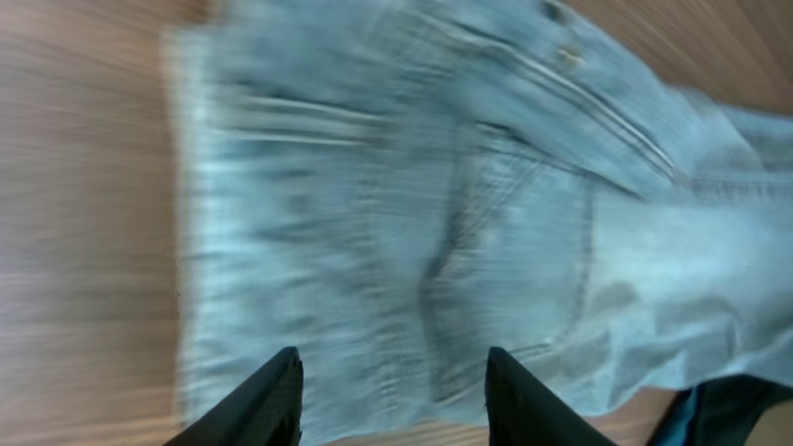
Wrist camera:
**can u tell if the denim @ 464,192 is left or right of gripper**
Pretty sure it's right.

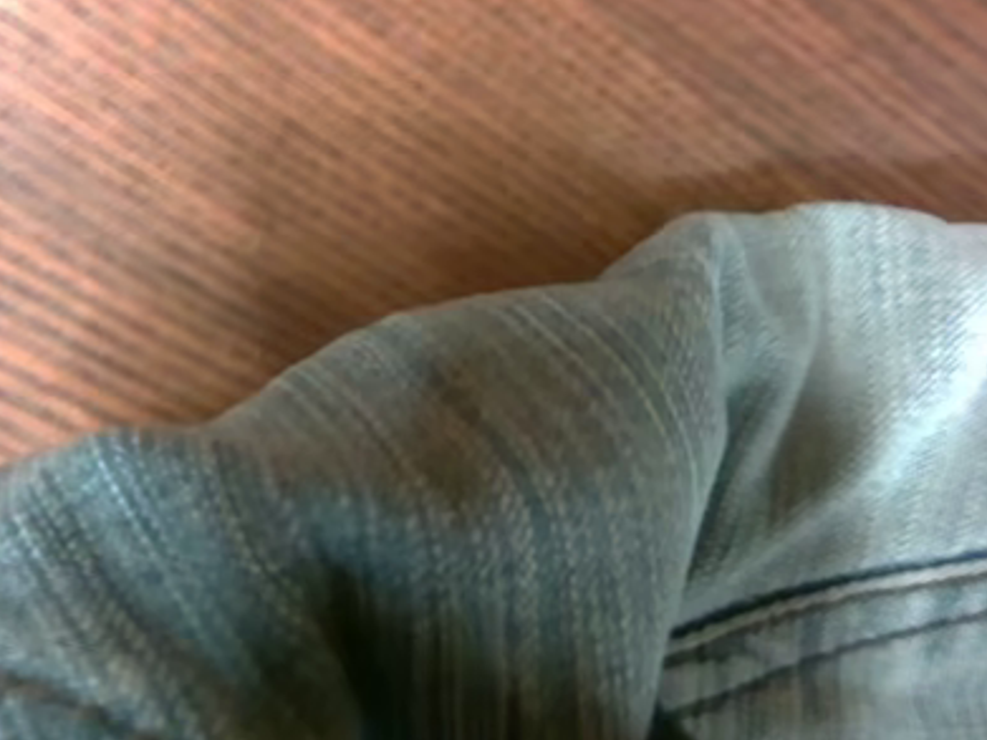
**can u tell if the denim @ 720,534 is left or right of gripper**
Pretty sure it's right.

